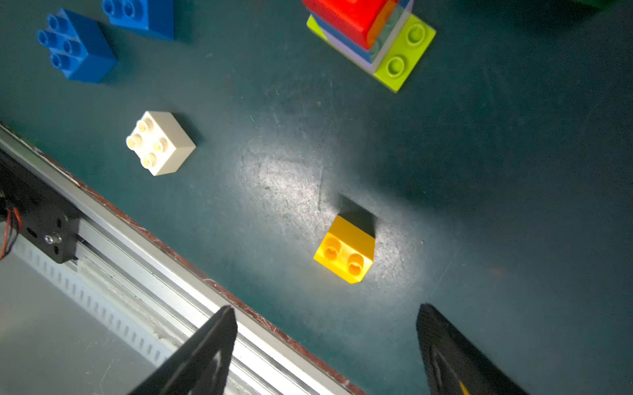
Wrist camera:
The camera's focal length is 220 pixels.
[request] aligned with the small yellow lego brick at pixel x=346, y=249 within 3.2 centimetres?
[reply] Yes
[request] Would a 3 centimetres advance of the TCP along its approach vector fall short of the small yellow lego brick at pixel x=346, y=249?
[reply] Yes
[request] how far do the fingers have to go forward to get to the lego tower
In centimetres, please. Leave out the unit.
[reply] 4.1
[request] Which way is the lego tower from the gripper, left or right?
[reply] right
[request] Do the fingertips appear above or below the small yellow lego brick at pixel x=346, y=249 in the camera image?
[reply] Below
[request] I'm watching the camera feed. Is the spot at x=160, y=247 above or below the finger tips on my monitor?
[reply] Above
